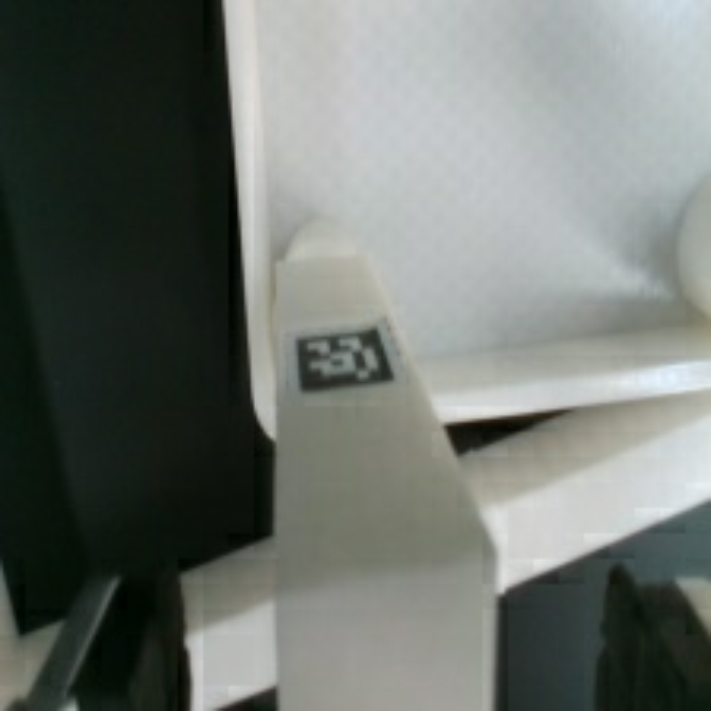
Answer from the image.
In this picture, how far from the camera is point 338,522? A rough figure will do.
7 cm
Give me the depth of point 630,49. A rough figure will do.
19 cm
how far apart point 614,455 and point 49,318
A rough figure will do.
22 cm
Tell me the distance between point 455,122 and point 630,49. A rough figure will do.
7 cm
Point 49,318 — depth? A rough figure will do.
20 cm
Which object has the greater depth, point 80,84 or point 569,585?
point 569,585
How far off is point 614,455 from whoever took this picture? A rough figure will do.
19 cm
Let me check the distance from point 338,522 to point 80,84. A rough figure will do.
17 cm
